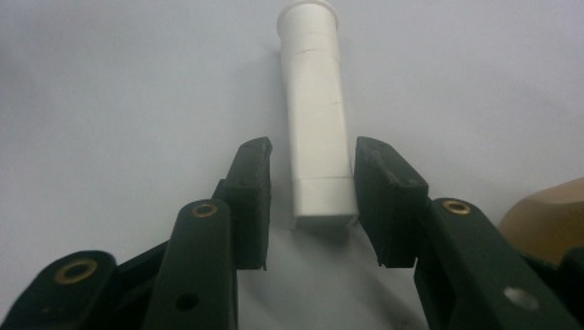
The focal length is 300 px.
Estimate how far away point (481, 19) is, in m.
0.157
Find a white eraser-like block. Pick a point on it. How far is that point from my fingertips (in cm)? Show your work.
Where the fingertips would meet: at (315, 182), depth: about 11.2 cm
White eraser-like block: at (322, 184), depth: about 8.1 cm
Forward = object depth - fingertip depth = 8.1 - 11.2 = -3.1 cm
Right of the fingertips: about 0.0 cm
Down from the fingertips: about -0.1 cm
Total distance = sqrt(forward^2 + right^2 + down^2) = sqrt((-3.1)^2 + 0.0^2 + (-0.1)^2) = 3.1 cm
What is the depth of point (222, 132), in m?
0.120
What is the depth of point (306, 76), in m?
0.096
